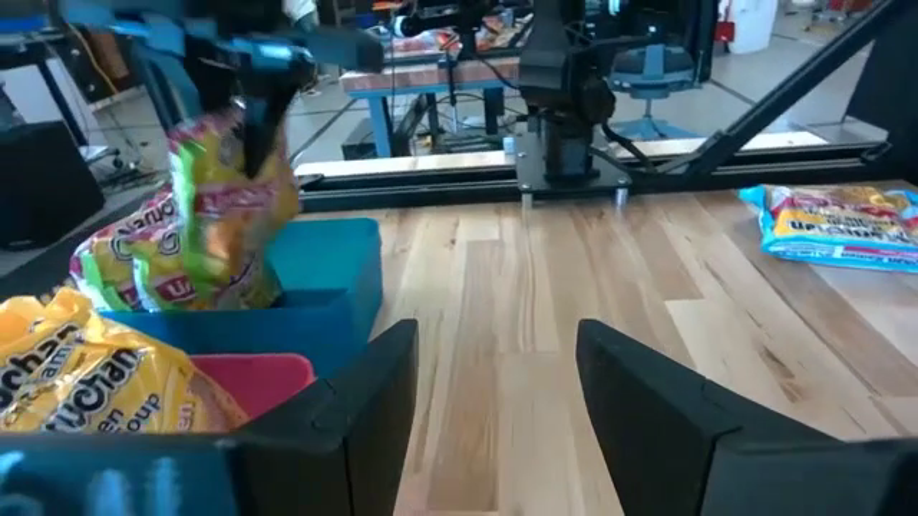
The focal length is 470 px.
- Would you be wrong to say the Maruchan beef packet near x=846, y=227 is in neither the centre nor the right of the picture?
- Yes.
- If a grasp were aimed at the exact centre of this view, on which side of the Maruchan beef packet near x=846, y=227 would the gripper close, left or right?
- Left.
